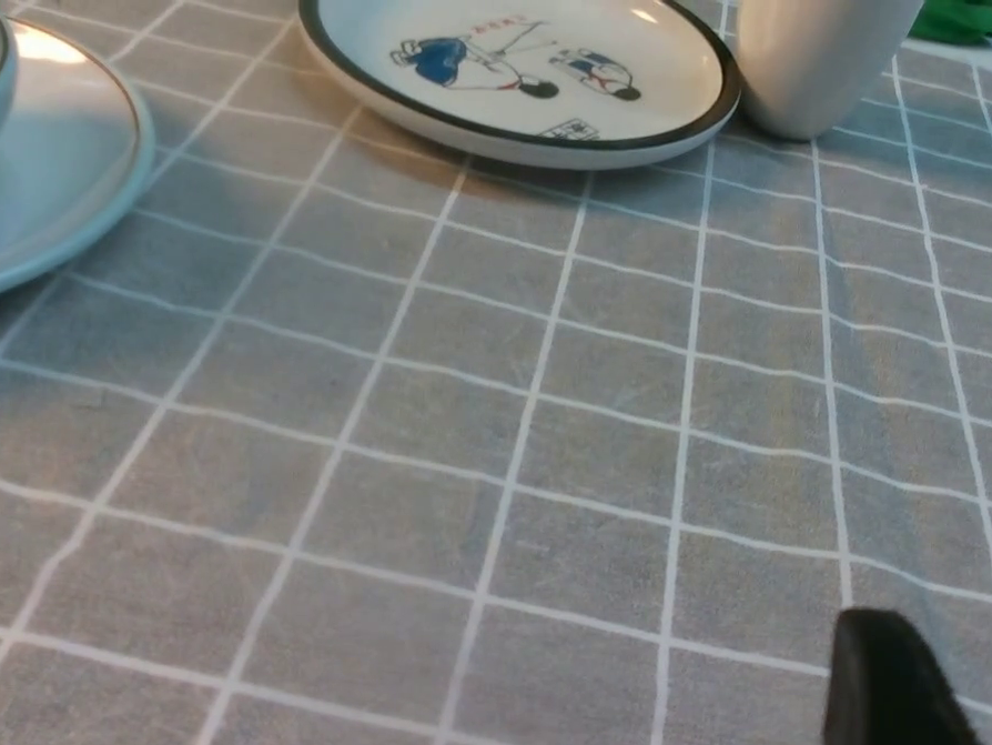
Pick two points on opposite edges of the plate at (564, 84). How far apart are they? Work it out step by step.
True span ≈ 17.6 cm
Opposite edges: (342, 84), (740, 84)
Apparent span = 740 − 342 = 398 px
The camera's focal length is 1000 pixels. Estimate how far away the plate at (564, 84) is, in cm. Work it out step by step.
Depth = focal length × true span ÷ apparent span = 1000 × 17.6 ÷ 398 = 44.2 cm
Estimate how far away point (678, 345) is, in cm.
34.9
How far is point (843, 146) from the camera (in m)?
0.486
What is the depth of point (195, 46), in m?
0.422
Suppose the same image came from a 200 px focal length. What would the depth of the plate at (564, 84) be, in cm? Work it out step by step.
Depth = focal length × true span ÷ apparent span = 200 × 17.6 ÷ 398 = 8.8 cm
